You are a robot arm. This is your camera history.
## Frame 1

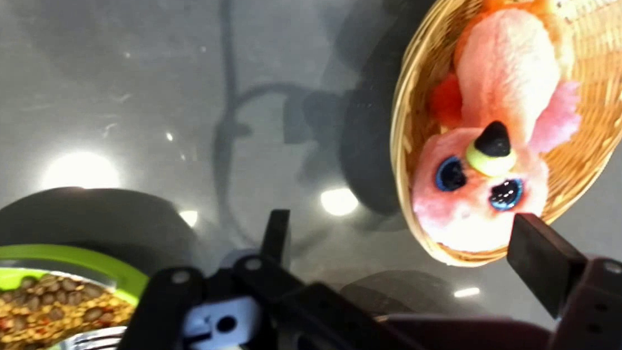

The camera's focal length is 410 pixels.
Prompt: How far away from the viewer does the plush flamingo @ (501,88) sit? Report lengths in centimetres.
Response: Approximately 24.1 cm.

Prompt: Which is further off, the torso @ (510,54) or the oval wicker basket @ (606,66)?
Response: The oval wicker basket lies farther out.

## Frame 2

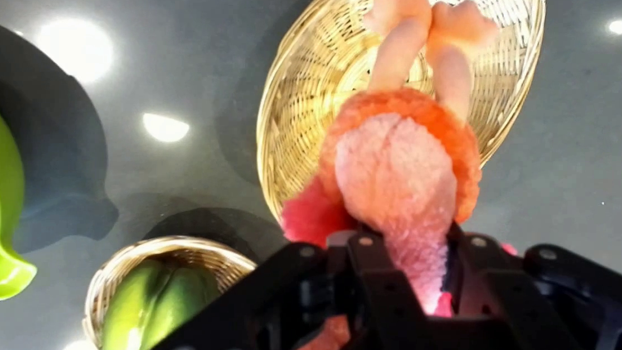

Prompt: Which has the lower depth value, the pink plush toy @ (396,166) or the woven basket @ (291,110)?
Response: The pink plush toy, it seems.

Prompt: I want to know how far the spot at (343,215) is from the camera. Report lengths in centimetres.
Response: It's roughly 15.8 cm from the lens.

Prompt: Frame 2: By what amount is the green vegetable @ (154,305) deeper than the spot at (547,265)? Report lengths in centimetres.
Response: Close to 18.2 cm.

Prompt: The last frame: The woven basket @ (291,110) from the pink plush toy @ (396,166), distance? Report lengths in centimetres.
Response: Roughly 17.6 cm.

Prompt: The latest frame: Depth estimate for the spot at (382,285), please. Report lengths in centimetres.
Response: The camera is 9.7 cm from the spot at (382,285).

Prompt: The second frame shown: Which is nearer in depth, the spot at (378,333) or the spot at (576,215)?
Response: That would be the spot at (378,333).

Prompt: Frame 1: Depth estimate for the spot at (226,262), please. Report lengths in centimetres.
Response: Close to 30.3 cm.

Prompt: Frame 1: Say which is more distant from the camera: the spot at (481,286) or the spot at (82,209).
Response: The spot at (481,286), by depth.

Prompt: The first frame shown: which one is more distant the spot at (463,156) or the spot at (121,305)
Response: It would be the spot at (121,305).

